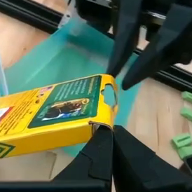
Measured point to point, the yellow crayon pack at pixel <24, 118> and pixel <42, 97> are 22 millimetres apart.
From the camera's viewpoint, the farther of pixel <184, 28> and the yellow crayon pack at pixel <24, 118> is pixel <184, 28>.
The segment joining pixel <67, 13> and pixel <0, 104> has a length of 477 millimetres.
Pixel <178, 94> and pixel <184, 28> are 414 millimetres apart.
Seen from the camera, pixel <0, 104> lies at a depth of 129 millimetres.
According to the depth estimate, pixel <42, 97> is 124 millimetres from the camera.
